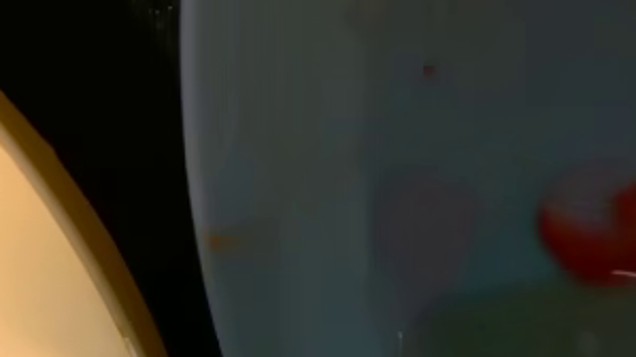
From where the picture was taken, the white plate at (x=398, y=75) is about 3.0 inches away.
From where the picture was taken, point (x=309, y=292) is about 3.3 inches away.
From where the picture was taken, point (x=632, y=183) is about 2.9 inches away.
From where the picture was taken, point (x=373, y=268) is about 3.2 inches away.
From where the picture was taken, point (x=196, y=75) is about 3.2 inches away.
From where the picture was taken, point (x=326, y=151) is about 3.2 inches away.
